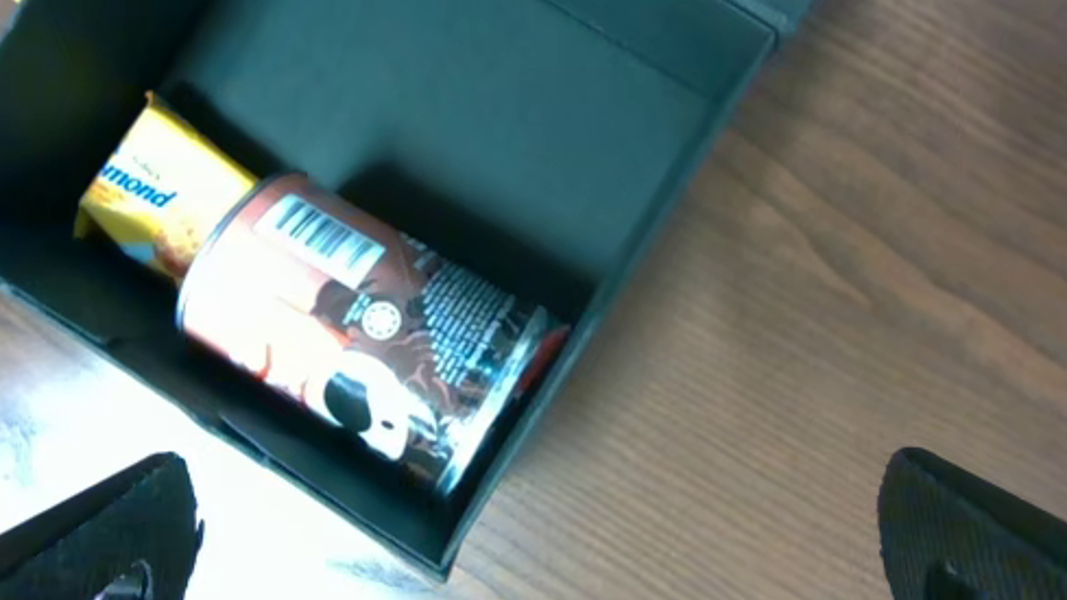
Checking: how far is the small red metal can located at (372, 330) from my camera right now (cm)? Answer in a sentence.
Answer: Looking through the camera, the small red metal can located at (372, 330) is about 20.9 cm away.
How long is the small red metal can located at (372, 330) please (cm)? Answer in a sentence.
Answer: The longest side of the small red metal can located at (372, 330) is approximately 10.2 cm.
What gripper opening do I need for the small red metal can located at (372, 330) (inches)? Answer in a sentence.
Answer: The true width of the small red metal can located at (372, 330) is 2.4 in.
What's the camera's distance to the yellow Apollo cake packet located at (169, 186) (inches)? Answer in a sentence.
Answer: The yellow Apollo cake packet located at (169, 186) lies at roughly 9.9 in from the camera.
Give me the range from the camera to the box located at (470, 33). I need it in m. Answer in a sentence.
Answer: Measured from the camera, the box located at (470, 33) is 0.278 m away.
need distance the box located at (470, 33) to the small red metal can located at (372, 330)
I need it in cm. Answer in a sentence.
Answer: The distance of the box located at (470, 33) from the small red metal can located at (372, 330) is about 13.1 cm.
